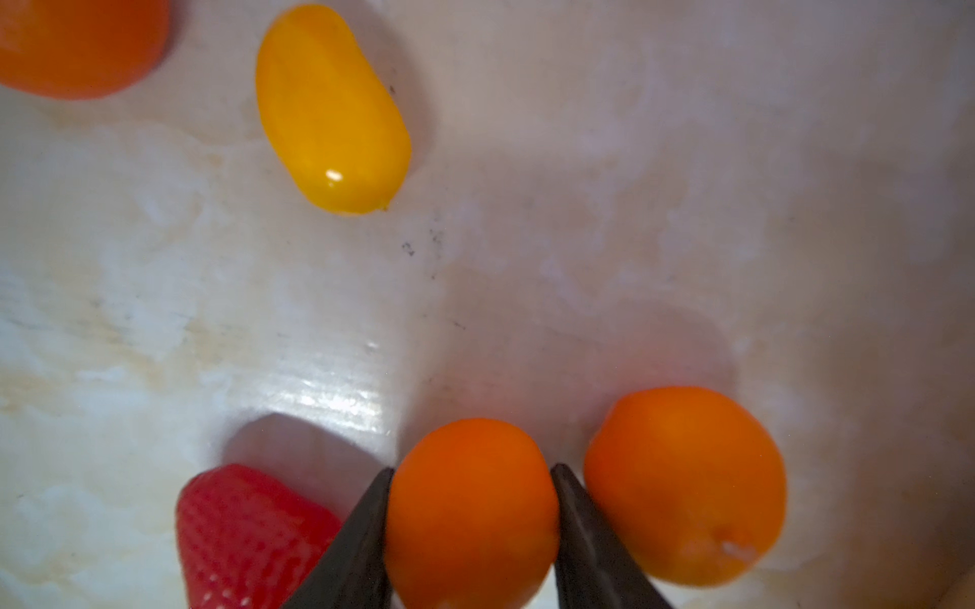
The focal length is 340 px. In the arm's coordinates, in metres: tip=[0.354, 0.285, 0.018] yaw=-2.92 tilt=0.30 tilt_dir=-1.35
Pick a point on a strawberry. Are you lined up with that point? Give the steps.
Strawberry: pixel (249, 533)
Where the gripper would land: (478, 489)
Error right in the image ≈ -0.054 m
Error up in the image ≈ 0.002 m
Image right, in the arm's axes = (cos(yaw), sin(yaw)) = (cos(-2.92), sin(-2.92)) = (-0.976, -0.220)
Image up, in the arm's axes = (-sin(yaw), cos(yaw)) = (0.220, -0.976)
Move = error right × image right + error up × image up = -0.054 × (-0.976, -0.220) + 0.002 × (0.220, -0.976) = (0.053, 0.010) m
Goal = tip + move = (0.354, 0.285) + (0.053, 0.010) = (0.407, 0.295) m
Distance to move = √(0.053² + 0.010²) = 0.054 m
Lined up (within 0.02 m)? 0.054 ≥ 0.02, so no
